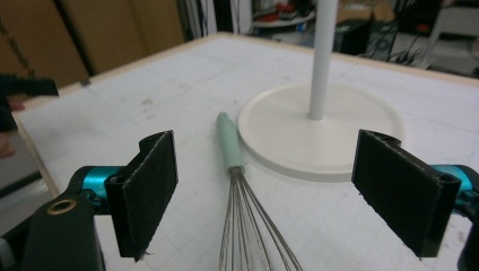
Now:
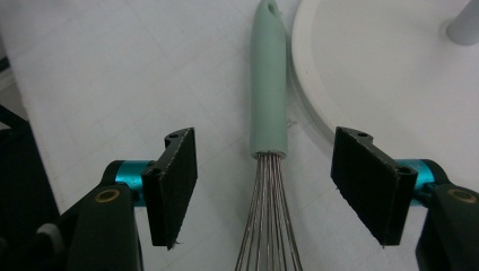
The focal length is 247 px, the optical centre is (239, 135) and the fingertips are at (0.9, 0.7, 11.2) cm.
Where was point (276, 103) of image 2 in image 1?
[234, 148]
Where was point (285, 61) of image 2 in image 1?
[236, 134]
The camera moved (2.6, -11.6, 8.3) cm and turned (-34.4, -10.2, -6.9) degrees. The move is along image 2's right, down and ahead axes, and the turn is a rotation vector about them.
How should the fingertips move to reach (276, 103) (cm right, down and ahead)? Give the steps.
In image 1: (234, 148)
Lens distortion: small
Without the rotation = (234, 148) rotated by (34.4, 10.2, 6.9) degrees = (291, -15)
Parallax in y = -15 - 103 = -118 px
Pixels from centre = -15 - 135 = -150 px
Depth = (focal length * move down - pixels from centre * move ahead) / parallax = (247 * (-11.6) - (-150) * 8.3) / (-118) = (-2865.2 - (-1245)) / (-118) = -1620.2 / (-118) = 13.7 cm
Right of the camera = (x - centre x) * depth / focal length = (276 - 239) * 13.7 / 247 = 2.1 cm
Down from the camera = (y - centre y) * depth / focal length = (103 - 135) * 13.7 / 247 = -1.8 cm
From the fingertips = (right, down, depth) - fingertips = (2.1, -1.8, 13.7) - (0.9, 0.7, 11.2) = (1.2, -2.5, 2.5) cm
If I closed now, would that point be between the fingertips? no
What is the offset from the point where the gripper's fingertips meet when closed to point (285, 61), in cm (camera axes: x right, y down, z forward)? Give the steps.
In image 1: (236, 134)
Lens distortion: small
Without the rotation = (236, 134) rotated by (34.4, 10.2, 6.9) degrees = (297, -34)
Parallax in y = -34 - 61 = -95 px
Pixels from centre = -34 - 135 = -169 px
Depth = (focal length * move down - pixels from centre * move ahead) / parallax = (247 * (-11.6) - (-169) * 8.3) / (-95) = (-2865.2 - (-1402.7)) / (-95) = -1462.5 / (-95) = 15.4 cm
Right of the camera = (x - centre x) * depth / focal length = (285 - 239) * 15.4 / 247 = 2.9 cm
Down from the camera = (y - centre y) * depth / focal length = (61 - 135) * 15.4 / 247 = -4.6 cm
From the fingertips = (right, down, depth) - fingertips = (2.9, -4.6, 15.4) - (0.9, 0.7, 11.2) = (2.0, -5.3, 4.2) cm
If I closed now, would that point be between the fingertips? no
